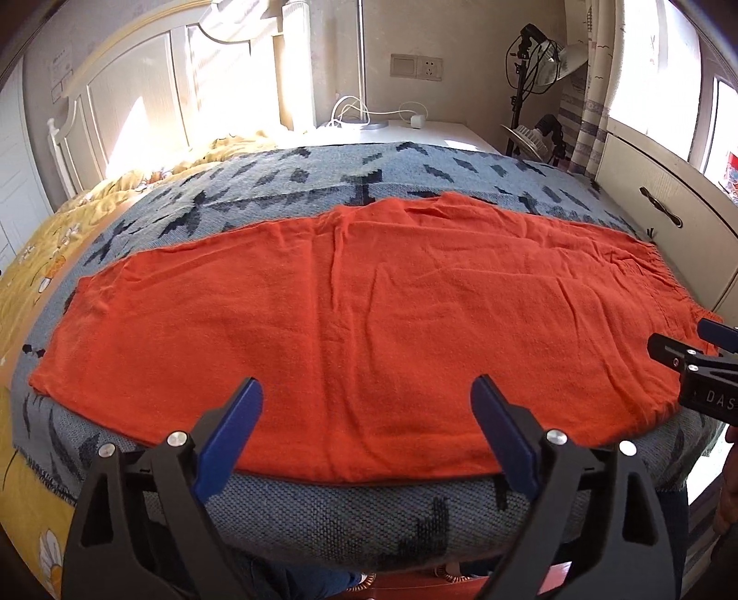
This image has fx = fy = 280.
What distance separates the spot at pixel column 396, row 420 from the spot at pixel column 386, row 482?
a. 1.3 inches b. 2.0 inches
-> a.
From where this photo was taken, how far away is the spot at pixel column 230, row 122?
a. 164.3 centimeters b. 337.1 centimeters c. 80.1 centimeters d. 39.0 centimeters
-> c.
